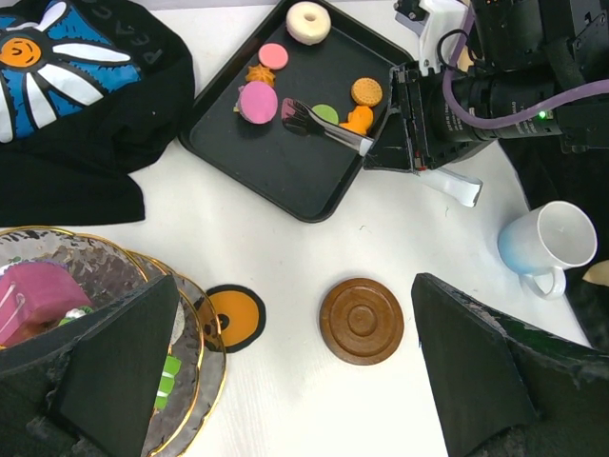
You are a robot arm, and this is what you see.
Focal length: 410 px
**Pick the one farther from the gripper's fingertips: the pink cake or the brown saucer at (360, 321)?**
The brown saucer.

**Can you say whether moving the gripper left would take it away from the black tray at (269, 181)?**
No.

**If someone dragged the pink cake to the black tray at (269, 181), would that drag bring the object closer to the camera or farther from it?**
Farther.

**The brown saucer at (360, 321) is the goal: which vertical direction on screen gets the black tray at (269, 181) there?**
Down.

